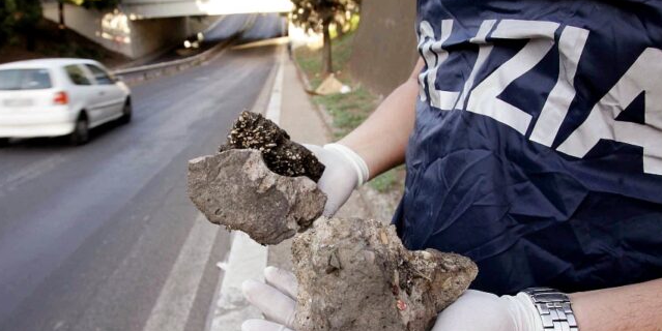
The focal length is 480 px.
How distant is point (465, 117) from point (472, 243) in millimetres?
335

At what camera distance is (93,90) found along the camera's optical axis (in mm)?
9212

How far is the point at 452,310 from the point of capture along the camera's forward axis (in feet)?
3.94

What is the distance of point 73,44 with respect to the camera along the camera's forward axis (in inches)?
1210

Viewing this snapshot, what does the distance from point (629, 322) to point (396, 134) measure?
3.27 feet

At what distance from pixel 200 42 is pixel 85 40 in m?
13.3

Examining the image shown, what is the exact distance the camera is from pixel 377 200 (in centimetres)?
454

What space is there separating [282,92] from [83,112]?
645 centimetres

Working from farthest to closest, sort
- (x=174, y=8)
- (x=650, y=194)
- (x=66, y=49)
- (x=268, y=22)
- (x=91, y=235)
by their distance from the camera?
(x=268, y=22) > (x=174, y=8) > (x=66, y=49) > (x=91, y=235) > (x=650, y=194)

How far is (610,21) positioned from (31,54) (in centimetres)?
3277

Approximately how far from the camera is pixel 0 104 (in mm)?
7745

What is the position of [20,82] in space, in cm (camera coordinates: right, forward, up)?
(-506, 785, 136)

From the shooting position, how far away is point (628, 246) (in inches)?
42.1

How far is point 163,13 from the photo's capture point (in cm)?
3749

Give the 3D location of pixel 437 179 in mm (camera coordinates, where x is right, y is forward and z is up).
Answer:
(295, 1324, -39)

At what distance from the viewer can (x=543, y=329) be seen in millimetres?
1103

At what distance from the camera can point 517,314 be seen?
1159 mm

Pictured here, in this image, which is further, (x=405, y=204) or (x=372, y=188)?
(x=372, y=188)

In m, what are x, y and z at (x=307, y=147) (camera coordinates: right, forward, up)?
(-0.09, 1.77, 0.07)

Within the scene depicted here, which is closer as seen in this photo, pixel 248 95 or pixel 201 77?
pixel 248 95

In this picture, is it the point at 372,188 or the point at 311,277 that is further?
the point at 372,188

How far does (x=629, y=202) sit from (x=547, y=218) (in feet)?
0.56

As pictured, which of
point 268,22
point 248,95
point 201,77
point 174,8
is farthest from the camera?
point 268,22
